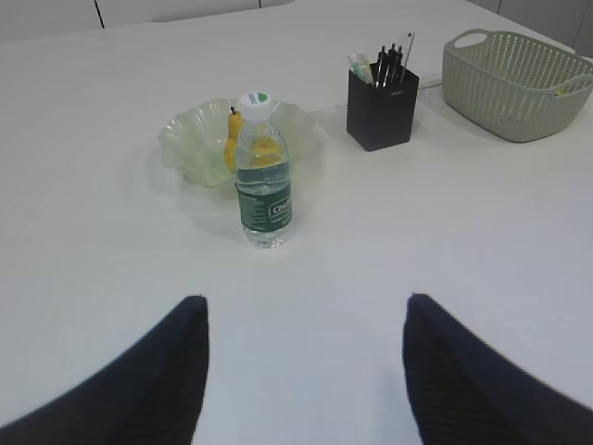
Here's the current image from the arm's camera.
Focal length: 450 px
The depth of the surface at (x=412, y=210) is 58 cm.
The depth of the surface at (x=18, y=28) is 107 cm.
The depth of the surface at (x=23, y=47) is 106 cm.
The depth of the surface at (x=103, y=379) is 8 cm.
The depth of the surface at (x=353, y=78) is 66 cm.
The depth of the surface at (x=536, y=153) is 66 cm.
